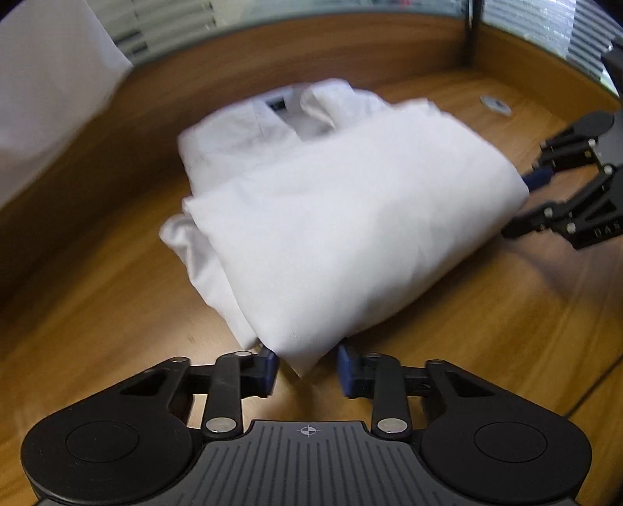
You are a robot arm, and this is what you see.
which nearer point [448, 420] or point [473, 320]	Point [448, 420].
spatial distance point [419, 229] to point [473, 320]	8 cm.
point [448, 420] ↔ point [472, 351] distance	14 cm.
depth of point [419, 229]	16 cm.
